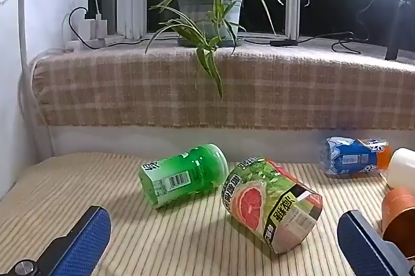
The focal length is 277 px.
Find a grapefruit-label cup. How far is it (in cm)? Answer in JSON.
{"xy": [272, 205], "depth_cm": 27.3}
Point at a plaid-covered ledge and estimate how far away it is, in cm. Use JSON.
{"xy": [248, 87], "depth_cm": 47.0}
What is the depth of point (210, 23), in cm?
44.4
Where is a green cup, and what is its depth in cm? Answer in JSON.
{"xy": [183, 174], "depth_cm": 36.6}
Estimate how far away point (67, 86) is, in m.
0.46
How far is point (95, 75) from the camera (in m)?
0.46
